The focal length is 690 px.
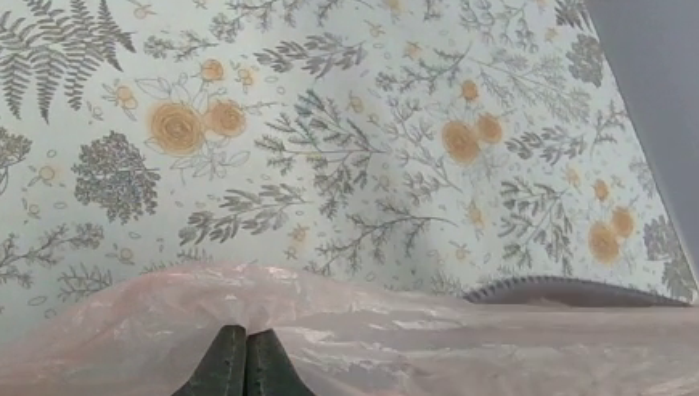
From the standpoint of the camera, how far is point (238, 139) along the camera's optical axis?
50.7cm

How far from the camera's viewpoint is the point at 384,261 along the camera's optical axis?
54.6 cm

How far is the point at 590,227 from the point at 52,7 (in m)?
0.51

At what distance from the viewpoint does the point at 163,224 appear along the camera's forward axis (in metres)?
0.46

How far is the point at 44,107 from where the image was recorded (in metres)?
0.43

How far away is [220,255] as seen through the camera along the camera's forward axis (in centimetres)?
47.3

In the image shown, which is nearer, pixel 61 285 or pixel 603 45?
pixel 61 285

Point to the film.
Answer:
(540, 367)

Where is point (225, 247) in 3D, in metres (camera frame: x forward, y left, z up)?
(0.475, 0.087, -0.034)

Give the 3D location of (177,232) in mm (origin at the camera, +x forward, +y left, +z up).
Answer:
(460, 118, -24)

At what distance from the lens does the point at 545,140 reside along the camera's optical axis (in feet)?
2.26

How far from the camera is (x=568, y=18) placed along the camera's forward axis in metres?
0.76

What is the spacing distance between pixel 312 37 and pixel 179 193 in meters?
0.19

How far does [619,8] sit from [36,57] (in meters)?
0.66

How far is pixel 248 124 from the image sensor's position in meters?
0.52

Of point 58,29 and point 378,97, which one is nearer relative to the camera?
point 58,29

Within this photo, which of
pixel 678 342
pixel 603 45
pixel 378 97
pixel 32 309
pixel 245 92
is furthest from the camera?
pixel 603 45

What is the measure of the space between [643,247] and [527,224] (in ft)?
0.51
